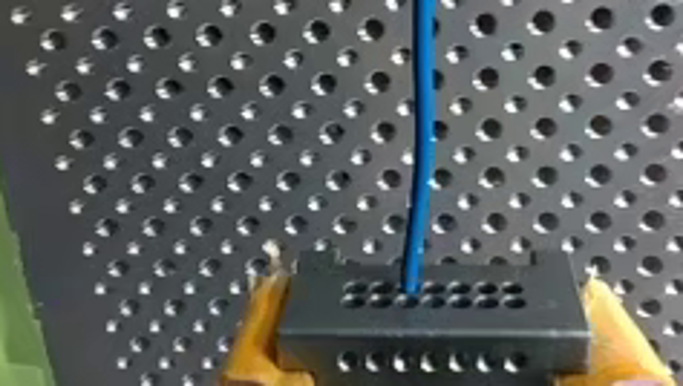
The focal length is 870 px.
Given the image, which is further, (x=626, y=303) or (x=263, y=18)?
(x=626, y=303)

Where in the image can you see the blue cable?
(427, 33)

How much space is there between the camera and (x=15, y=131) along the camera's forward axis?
358mm

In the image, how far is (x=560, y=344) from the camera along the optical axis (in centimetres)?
11.1

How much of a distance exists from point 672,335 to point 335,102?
0.550 feet

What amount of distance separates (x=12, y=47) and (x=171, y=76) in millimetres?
61

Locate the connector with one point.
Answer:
[436, 321]

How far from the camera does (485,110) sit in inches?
12.45

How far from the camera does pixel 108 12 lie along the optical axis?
32.6 cm

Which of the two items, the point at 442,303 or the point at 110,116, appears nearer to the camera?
the point at 442,303

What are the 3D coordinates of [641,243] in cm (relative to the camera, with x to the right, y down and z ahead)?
(11.7, 2.0, 33.0)

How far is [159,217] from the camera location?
36.5cm

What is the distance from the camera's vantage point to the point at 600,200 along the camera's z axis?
0.324 m

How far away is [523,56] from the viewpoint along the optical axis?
30.4 cm

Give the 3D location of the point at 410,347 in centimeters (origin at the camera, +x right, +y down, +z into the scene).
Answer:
(0.9, 2.0, 11.3)

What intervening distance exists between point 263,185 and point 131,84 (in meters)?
0.063

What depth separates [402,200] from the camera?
34.0 cm

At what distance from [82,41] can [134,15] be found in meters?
0.024

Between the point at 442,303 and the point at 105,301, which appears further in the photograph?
the point at 105,301
